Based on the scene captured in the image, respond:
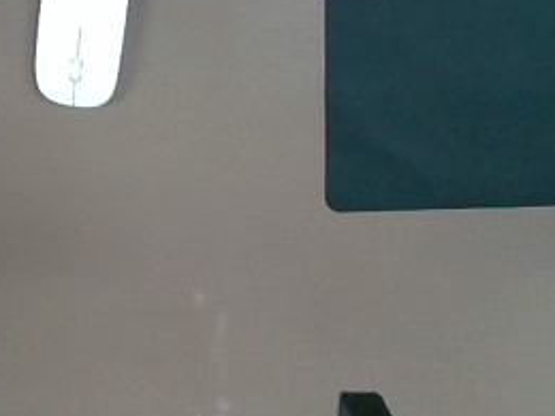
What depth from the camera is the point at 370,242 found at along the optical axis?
62.5 centimetres

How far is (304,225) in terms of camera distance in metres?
0.614

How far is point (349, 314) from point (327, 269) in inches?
1.53

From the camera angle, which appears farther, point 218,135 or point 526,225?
point 526,225

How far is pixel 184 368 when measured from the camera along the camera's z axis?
2.082 ft

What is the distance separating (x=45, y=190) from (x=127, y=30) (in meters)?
0.129

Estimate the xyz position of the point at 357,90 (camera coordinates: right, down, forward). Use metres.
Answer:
(0.055, -0.083, 0.589)

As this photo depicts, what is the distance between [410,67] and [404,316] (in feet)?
0.611

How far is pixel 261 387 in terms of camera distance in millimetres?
648

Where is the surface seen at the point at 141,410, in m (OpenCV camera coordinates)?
(-0.104, 0.152, 0.641)

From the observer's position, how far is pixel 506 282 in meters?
0.650

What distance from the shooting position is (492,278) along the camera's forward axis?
64.7 cm

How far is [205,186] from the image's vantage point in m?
0.595

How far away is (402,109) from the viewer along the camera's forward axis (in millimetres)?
598

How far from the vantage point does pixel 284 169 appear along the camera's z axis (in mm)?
599

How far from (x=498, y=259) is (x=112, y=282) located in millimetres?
282

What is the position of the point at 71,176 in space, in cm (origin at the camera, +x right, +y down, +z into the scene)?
(-14.7, -2.3, 57.9)

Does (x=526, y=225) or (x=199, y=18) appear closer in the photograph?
(x=199, y=18)

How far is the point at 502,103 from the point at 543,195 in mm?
76

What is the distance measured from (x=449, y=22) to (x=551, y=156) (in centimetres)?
12.4
